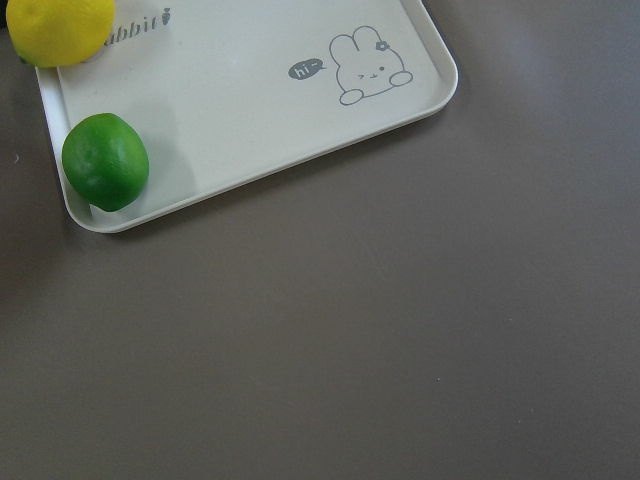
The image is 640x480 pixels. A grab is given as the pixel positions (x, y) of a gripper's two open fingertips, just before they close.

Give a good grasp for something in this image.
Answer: [[63, 174], [164, 161]]

